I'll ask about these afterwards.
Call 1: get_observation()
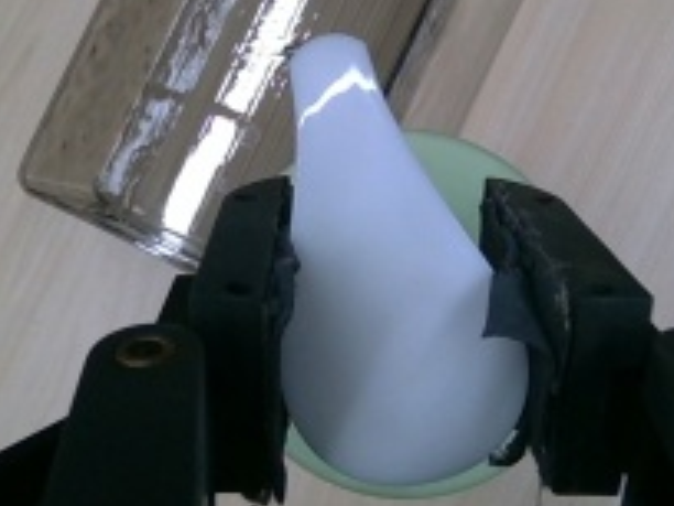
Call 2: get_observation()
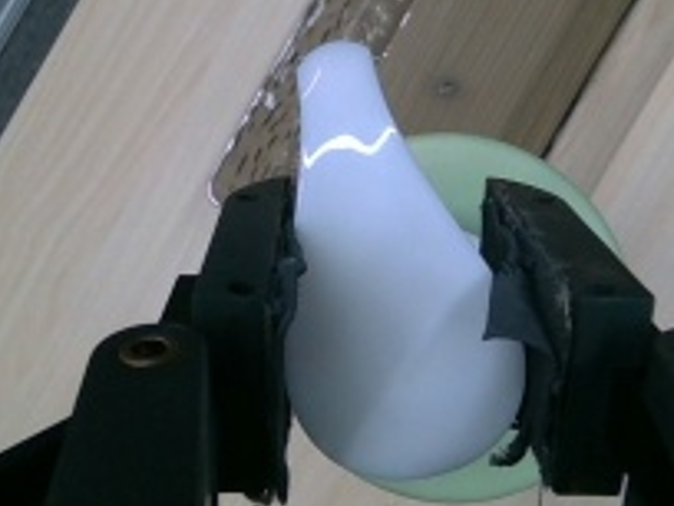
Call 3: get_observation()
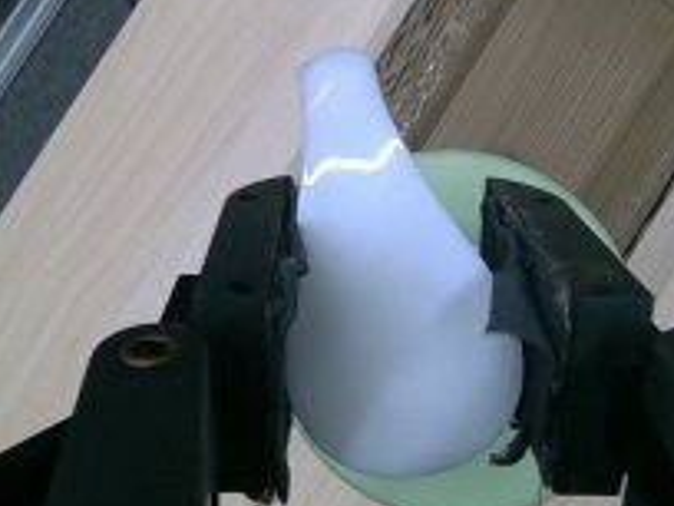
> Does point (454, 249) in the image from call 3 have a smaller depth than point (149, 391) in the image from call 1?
No.
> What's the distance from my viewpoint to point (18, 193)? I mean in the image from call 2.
52.1 cm.
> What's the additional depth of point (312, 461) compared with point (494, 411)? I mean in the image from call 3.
34.2 cm.
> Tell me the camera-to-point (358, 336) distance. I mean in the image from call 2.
9.6 cm.
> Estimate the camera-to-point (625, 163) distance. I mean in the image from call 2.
42.4 cm.
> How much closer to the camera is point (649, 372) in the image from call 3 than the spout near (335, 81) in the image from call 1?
6.0 cm.
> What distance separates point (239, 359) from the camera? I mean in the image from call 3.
7.8 cm.
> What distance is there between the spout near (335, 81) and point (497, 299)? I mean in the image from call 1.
6.0 cm.
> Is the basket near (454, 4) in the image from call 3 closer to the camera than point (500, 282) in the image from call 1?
No.
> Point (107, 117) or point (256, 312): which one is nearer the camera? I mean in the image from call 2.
Point (256, 312).
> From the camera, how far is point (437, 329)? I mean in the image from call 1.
9.3 cm.
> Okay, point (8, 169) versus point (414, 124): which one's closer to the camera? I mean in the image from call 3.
Point (414, 124).
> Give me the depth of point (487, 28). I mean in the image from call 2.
44.3 cm.
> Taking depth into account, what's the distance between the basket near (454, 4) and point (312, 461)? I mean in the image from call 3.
28.3 cm.
